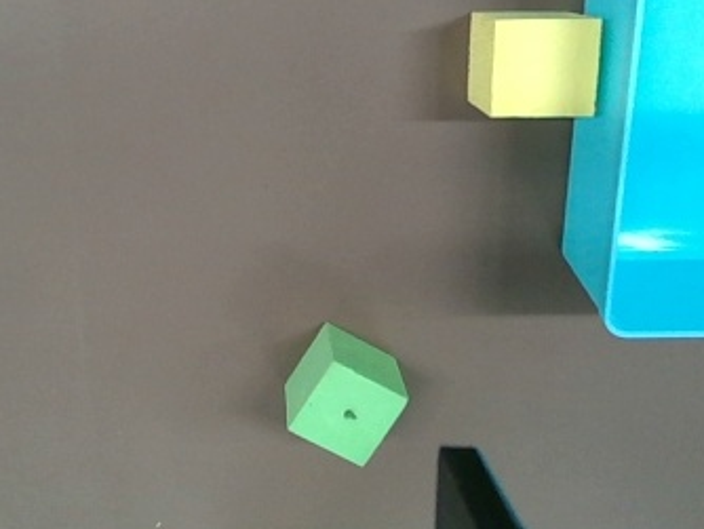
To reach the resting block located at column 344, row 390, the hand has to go right.
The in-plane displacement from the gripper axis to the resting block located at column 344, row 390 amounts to 2.8 inches right and 5.2 inches down.
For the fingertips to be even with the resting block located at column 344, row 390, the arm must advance 14.5 inches.
